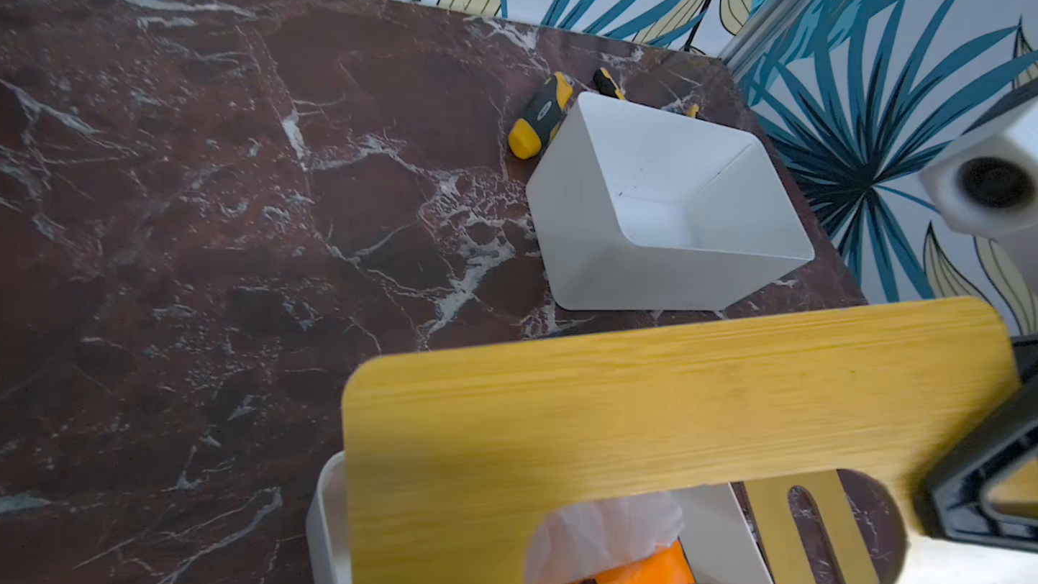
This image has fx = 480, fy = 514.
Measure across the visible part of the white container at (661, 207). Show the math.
Physical span ~ 23.3 cm
Opposite edges: (529, 201), (790, 202)
Span in the image = sqrt((790 - 529)**2 + (202 - 201)**2) = 261 px
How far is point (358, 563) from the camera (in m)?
0.132
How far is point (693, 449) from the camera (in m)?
0.141
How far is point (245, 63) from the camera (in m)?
0.366
